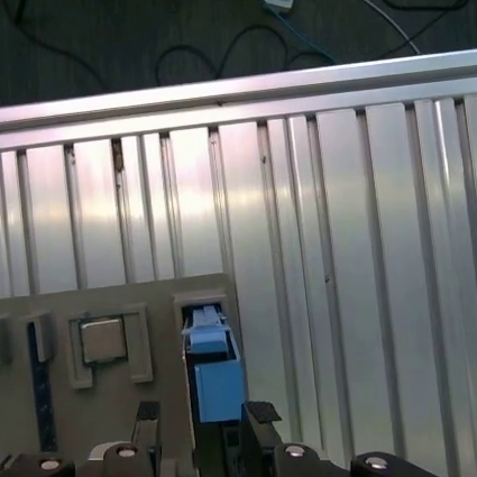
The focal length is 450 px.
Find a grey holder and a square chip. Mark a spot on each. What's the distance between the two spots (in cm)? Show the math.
Grey holder: pixel (7, 388), depth ≈ 35.7 cm
Square chip: pixel (101, 339), depth ≈ 34.5 cm
Difference across the image ≈ 8.9 cm
Depth difference = 35.7 - 34.5 = 1.2 cm
Straight-line distance = √(difference across the image² + depth difference²) = √(8.9² + 1.2²) = 9.0 cm
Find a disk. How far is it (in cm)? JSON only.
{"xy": [213, 365], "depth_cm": 20.0}
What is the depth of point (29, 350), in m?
0.330
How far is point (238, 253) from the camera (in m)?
0.360
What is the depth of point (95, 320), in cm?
34.7
